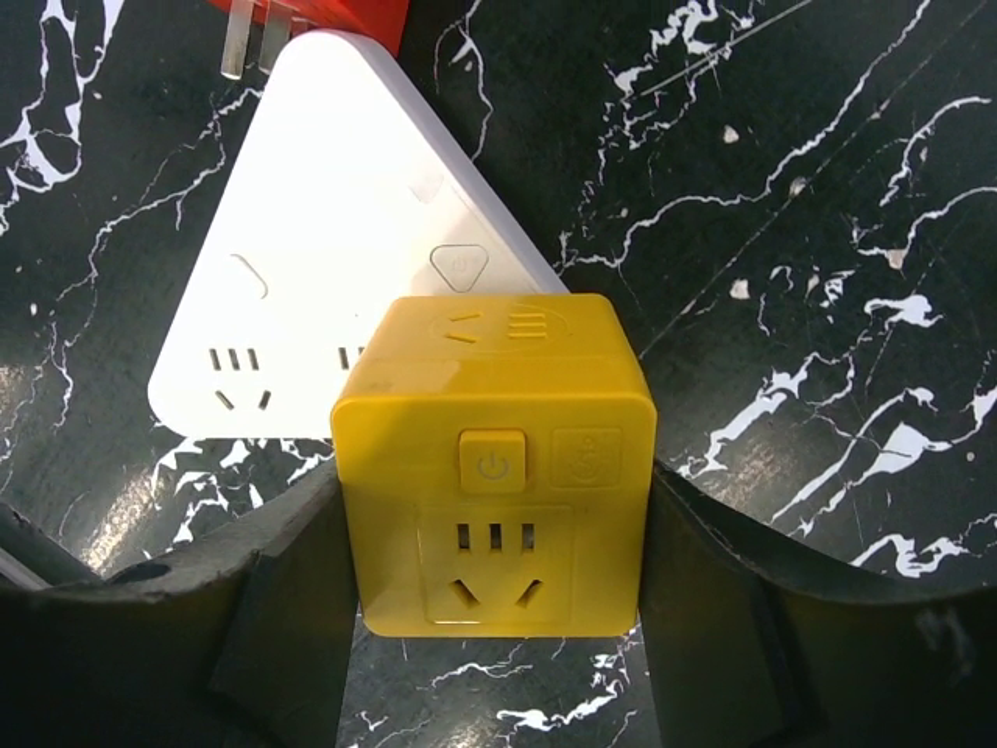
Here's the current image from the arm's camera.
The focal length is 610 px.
In a depth map where nearer surfaces are rendered brighter, which of the white triangular power strip or the yellow cube plug adapter would appear darker?
Answer: the white triangular power strip
Stretching a string straight from the camera to each, which of the white triangular power strip or the yellow cube plug adapter needs less string?
Answer: the yellow cube plug adapter
